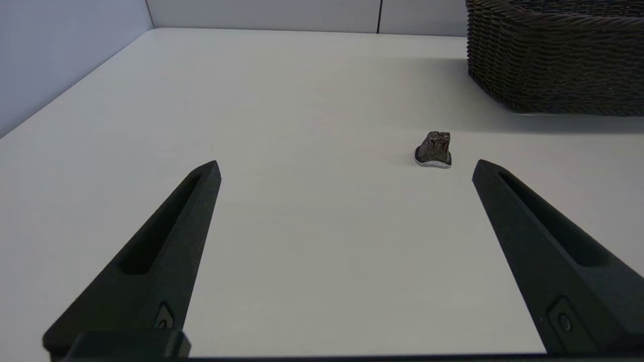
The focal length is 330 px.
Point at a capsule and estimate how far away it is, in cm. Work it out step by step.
Pixel: (433, 149)
Endpoints: (414, 150), (449, 150)
Apparent size = 449 − 414 = 35 px
Real size ≈ 3.0 cm
Distance = focal length × real size ÷ apparent size = 330 × 3.0 ÷ 35 = 28.3 cm
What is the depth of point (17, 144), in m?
0.308
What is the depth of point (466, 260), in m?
0.217
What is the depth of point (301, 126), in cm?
34.3
